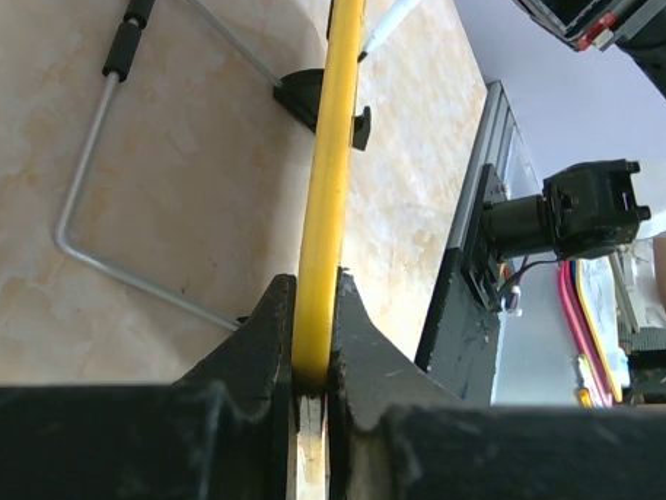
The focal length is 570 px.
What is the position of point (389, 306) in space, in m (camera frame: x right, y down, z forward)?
(0.041, 0.040, 0.417)

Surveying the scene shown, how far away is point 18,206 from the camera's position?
7.31 inches

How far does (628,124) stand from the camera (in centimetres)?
82.0

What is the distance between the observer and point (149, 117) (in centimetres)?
24.2

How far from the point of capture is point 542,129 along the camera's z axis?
856 mm

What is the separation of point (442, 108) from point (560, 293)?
1.469 feet

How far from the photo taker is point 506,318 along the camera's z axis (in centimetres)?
64.4

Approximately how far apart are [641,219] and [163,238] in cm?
44.3

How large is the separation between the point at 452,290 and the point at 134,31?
1.179 ft

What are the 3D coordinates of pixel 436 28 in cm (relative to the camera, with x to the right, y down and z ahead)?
(11.5, -24.8, 62.6)

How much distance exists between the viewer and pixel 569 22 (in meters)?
0.271

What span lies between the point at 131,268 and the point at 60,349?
0.043 meters

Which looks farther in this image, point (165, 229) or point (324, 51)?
point (324, 51)

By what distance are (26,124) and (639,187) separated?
0.510m

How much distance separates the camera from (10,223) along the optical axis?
0.183m

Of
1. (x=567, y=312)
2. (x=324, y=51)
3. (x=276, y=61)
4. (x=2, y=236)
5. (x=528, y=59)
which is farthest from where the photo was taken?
(x=567, y=312)

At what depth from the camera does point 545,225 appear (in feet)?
1.887

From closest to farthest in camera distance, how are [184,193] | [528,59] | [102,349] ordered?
1. [102,349]
2. [184,193]
3. [528,59]

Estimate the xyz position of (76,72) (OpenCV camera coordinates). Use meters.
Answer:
(-0.100, -0.069, 0.213)

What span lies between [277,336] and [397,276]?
13.29 inches

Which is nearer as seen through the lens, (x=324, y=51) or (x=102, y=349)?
(x=102, y=349)

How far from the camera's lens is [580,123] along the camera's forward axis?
32.88 inches
